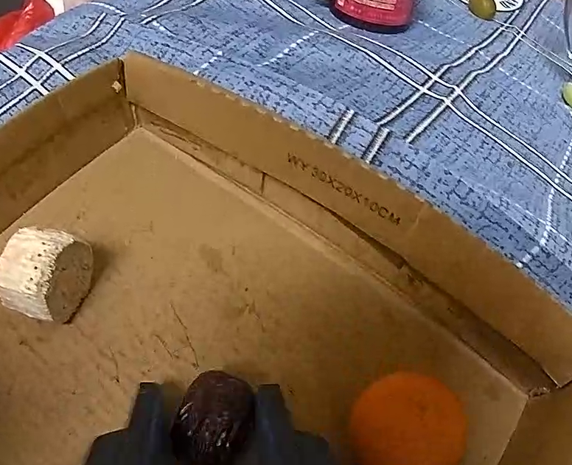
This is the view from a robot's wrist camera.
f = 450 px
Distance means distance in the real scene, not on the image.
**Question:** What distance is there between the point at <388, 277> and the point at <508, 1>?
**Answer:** 35.2 centimeters

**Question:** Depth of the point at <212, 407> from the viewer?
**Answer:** 10.8 centimeters

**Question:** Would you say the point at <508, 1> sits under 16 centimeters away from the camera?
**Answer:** No

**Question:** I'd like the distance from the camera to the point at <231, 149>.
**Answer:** 16.3 centimeters

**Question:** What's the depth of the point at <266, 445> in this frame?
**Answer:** 8.9 centimeters

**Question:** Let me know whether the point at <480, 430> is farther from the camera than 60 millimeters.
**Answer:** Yes

